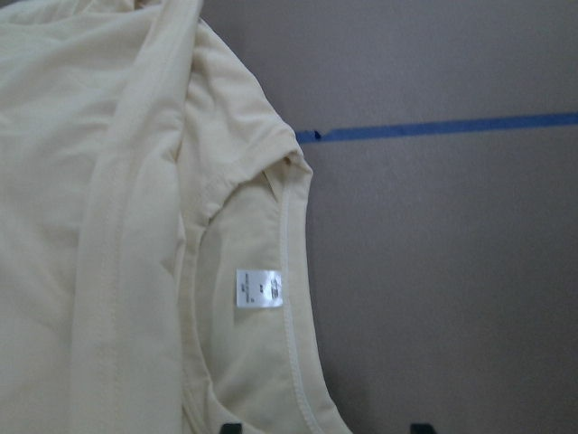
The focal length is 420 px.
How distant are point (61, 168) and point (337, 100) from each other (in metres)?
0.19

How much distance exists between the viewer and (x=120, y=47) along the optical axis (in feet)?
1.03

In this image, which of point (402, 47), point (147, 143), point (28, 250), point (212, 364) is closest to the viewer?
point (212, 364)

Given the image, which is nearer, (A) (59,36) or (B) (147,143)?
(B) (147,143)

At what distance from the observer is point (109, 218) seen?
0.807ft

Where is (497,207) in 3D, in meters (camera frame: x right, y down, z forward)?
(0.126, -0.005, 0.255)

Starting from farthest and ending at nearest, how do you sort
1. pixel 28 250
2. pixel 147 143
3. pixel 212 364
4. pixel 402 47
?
pixel 402 47 → pixel 147 143 → pixel 28 250 → pixel 212 364

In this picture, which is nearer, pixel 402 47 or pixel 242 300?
pixel 242 300

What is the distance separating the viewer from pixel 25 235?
0.24m

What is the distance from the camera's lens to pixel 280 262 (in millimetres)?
237

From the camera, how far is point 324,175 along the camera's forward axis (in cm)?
26.9

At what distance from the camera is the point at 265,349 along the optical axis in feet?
0.71

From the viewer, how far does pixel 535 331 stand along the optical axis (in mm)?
222

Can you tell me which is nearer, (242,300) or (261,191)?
(242,300)

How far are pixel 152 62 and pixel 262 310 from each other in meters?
0.20

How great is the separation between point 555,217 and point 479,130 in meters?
0.07

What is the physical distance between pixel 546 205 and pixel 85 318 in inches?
10.81

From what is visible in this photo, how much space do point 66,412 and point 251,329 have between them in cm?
9.9

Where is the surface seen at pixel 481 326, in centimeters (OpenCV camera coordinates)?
(10.3, 6.0, 22.4)

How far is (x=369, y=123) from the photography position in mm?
286

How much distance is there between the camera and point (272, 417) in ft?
0.67

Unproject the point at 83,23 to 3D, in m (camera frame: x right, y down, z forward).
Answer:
(-0.165, -0.153, 0.333)

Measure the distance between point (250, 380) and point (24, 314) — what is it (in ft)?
0.42
